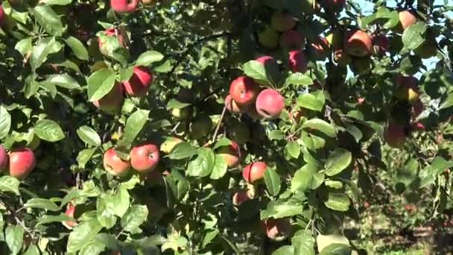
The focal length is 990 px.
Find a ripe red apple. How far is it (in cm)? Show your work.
Pixel: (21, 162)
Endpoints: (16, 177), (27, 148)
Apparent size = √((27 - 16)² + (177 - 148)²) = 31 px
Physical size ≈ 7.2 cm
Distance from the camera = focal length · physical size / apparent size = 990 · 7.2 / 31 = 229.9 cm
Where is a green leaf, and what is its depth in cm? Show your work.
Pixel: (134, 126)
Endpoints: (122, 145), (144, 109)
Apparent size = √((144 - 122)² + (145 - 109)²) = 42 px
Physical size ≈ 9.0 cm
Distance from the camera = focal length · physical size / apparent size = 990 · 9.0 / 42 = 212.1 cm
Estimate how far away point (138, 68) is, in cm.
223.6
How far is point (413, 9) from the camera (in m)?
2.604
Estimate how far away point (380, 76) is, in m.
2.677
